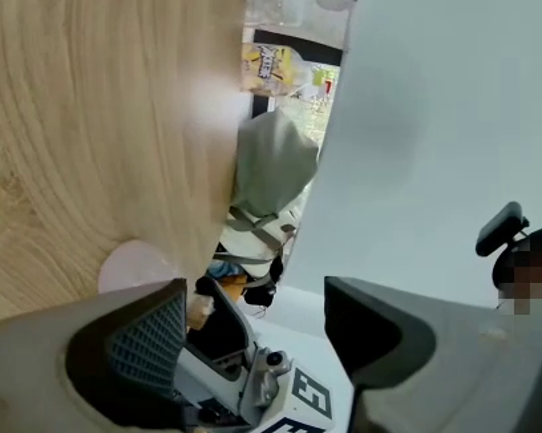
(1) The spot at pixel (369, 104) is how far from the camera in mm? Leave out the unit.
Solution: 431
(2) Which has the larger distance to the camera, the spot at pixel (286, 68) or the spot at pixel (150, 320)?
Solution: spot at pixel (286, 68)
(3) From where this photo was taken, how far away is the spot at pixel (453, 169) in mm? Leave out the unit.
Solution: 460
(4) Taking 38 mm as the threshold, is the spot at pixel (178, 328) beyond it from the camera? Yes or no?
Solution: yes
